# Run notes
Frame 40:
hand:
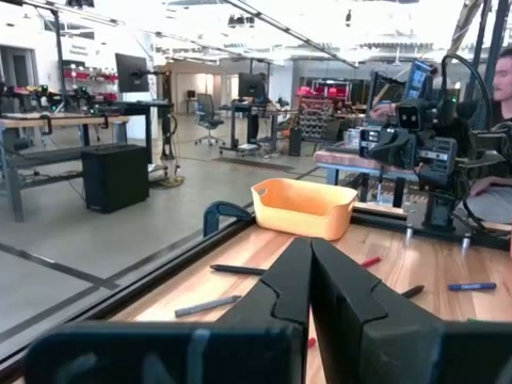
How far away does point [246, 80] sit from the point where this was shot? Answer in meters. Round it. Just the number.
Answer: 5.0
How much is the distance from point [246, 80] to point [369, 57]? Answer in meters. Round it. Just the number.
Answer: 1.8
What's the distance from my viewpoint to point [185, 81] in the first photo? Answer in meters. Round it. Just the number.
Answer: 5.2
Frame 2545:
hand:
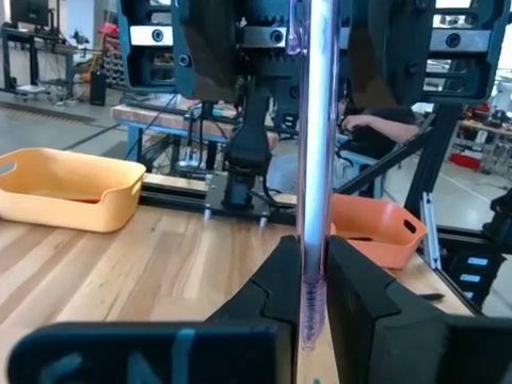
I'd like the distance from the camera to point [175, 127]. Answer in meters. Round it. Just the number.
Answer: 1.7
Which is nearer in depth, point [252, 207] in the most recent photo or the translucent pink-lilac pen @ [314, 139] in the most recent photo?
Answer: translucent pink-lilac pen @ [314, 139] in the most recent photo
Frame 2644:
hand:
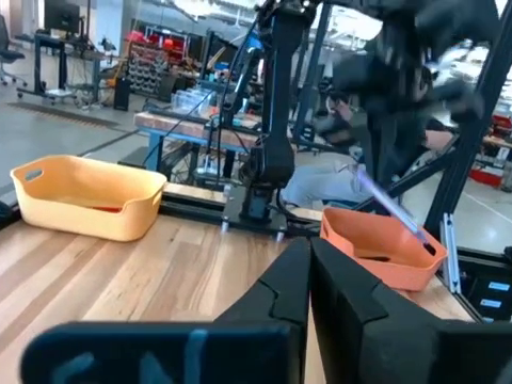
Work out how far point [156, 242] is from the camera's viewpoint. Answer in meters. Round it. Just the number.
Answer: 0.6
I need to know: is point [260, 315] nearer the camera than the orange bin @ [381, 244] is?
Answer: Yes
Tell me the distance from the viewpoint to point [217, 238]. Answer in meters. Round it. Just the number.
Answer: 0.6
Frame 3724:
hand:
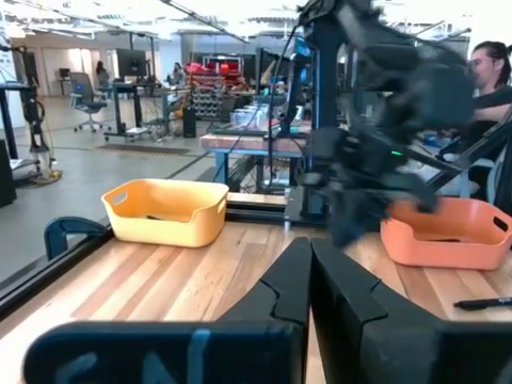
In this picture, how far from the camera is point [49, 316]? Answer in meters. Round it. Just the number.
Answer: 0.4
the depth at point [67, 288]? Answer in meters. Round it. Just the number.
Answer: 0.5
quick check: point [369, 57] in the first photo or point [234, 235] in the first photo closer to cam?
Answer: point [234, 235] in the first photo
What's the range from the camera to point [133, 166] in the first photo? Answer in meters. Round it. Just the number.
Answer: 3.6
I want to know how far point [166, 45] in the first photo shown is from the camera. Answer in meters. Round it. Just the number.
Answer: 5.0
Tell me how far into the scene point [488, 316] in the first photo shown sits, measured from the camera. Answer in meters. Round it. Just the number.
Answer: 0.4
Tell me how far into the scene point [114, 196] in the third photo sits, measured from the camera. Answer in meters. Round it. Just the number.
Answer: 0.6
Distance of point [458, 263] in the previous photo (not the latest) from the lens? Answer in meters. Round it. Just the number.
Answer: 0.7
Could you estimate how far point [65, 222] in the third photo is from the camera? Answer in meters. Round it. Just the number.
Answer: 0.5
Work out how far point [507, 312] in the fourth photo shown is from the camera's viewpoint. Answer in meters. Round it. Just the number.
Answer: 0.4
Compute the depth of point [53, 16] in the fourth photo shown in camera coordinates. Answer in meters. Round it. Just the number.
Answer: 4.5
